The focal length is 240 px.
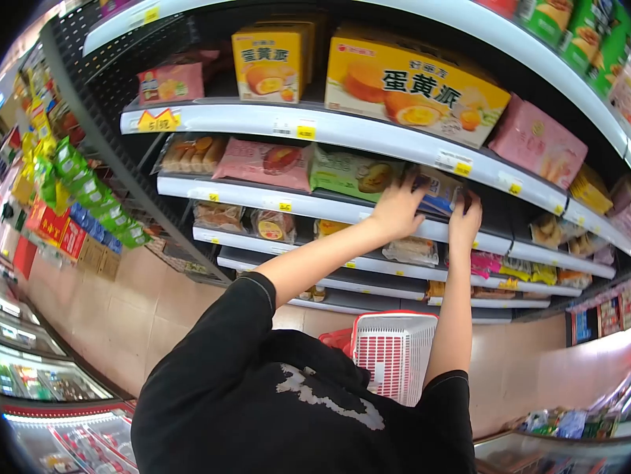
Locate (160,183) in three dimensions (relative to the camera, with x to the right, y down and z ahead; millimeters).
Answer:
(-374, -127, 487)

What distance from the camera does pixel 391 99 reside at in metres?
0.256

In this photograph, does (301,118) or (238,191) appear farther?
(238,191)

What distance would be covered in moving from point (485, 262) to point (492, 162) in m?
0.430

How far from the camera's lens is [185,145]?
476mm

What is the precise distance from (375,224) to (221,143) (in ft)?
1.174

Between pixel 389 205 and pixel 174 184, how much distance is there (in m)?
0.466

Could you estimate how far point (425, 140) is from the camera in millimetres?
289

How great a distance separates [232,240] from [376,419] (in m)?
0.623

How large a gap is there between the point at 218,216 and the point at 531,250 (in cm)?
87.4

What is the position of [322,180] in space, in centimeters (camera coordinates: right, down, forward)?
(1.3, -10.7, 45.1)

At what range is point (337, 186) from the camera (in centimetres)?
44.4

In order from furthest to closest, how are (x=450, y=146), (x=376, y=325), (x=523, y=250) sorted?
(x=376, y=325) → (x=523, y=250) → (x=450, y=146)

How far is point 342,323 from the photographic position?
1.357m

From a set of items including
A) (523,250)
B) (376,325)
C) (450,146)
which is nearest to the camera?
(450,146)

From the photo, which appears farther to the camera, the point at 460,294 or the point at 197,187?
the point at 197,187

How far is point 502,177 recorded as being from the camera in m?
0.288

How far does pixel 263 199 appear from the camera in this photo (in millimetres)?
487

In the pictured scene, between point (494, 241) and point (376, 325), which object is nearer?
point (494, 241)

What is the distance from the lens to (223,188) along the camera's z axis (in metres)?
0.480

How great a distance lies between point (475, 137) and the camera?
0.868 ft

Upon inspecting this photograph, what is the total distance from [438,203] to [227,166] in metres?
0.411

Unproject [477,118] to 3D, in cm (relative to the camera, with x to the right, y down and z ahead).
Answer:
(20.9, -15.6, 23.7)
